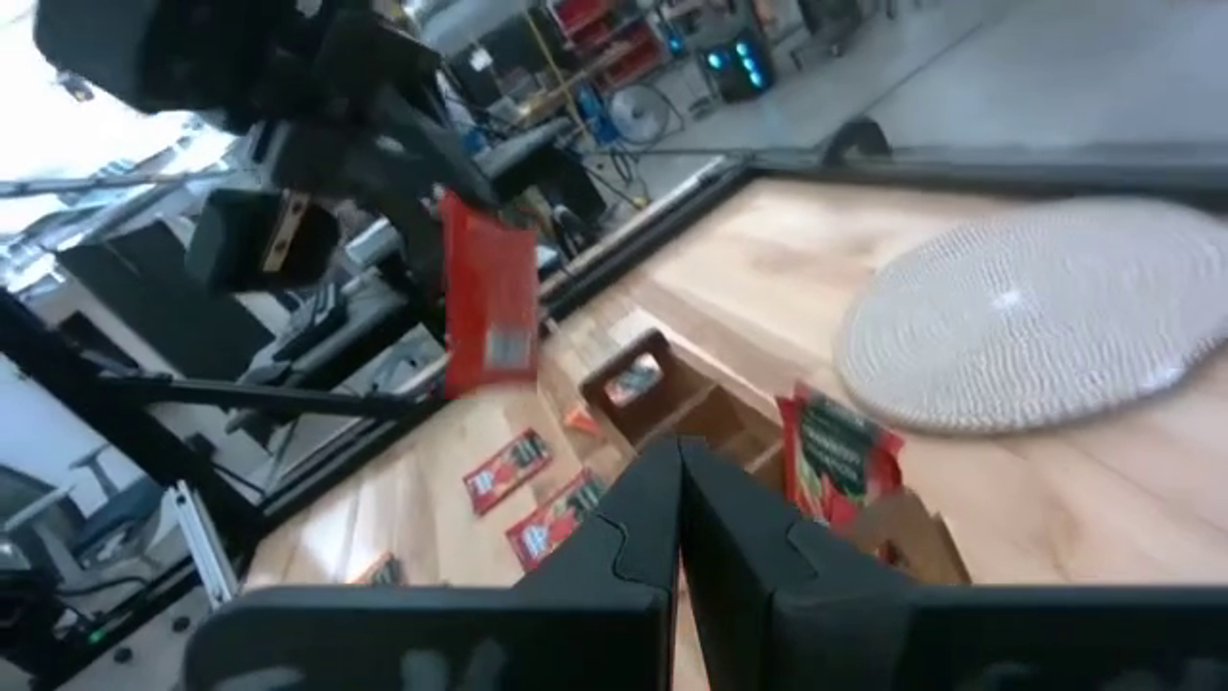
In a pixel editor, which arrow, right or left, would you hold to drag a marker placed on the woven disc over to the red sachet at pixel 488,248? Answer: Left
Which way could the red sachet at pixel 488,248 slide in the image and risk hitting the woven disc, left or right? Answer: Right
